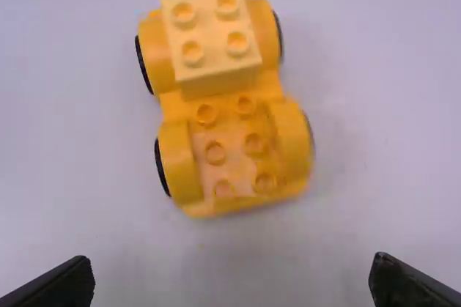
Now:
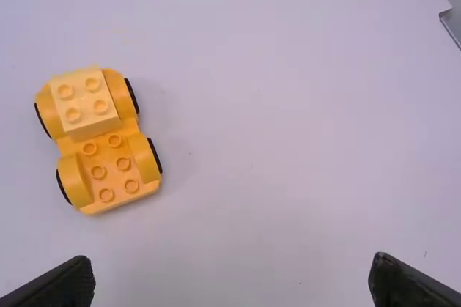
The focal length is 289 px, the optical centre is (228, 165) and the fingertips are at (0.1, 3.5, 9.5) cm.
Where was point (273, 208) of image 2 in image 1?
out of view
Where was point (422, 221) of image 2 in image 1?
out of view
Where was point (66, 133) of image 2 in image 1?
[176, 85]
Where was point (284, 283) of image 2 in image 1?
out of view
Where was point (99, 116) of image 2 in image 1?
[233, 58]
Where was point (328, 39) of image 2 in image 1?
out of view
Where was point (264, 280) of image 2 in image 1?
out of view
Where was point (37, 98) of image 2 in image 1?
[140, 29]
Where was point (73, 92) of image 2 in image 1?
[196, 16]
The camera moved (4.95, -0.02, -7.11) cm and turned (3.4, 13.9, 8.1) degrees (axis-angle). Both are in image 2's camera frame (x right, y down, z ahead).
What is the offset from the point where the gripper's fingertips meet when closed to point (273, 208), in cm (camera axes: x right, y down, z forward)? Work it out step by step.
Match in image 1: out of view, so can't triangulate
Depth ≈ 21.9 cm
Right of the camera = (x - centre x) * depth / focal length = (273 - 228) * 21.9 / 289 = 3.4 cm
Down from the camera = (y - centre y) * depth / focal length = (208 - 165) * 21.9 / 289 = 3.3 cm
From the fingertips = (right, down, depth) - fingertips = (3.4, 3.3, 21.9) - (0.1, 3.5, 9.5) = (3.3, -0.2, 12.4) cm
Would the fingertips close on that exact spot? no
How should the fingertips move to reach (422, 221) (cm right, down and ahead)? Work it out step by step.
Match in image 1: out of view, so can't triangulate
Depth ≈ 24.2 cm
Right of the camera ≈ 16.5 cm
Down from the camera ≈ 4.8 cm
From the fingertips = (right, down, depth) - fingertips = (16.5, 4.8, 24.2) - (0.1, 3.5, 9.5) = (16.4, 1.3, 14.7) cm
Would the fingertips close on that exact spot? no
